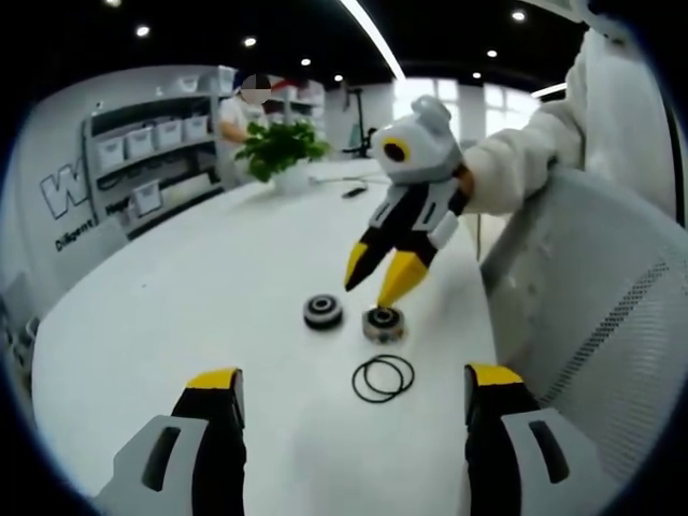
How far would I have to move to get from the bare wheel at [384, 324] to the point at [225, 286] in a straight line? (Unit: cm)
24.8 centimetres.
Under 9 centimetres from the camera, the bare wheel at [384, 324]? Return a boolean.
False
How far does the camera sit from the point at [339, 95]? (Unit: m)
3.709 metres.
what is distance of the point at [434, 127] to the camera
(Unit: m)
0.170 metres.
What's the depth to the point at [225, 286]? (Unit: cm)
31.4 centimetres.
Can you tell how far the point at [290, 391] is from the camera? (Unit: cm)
17.0 centimetres.
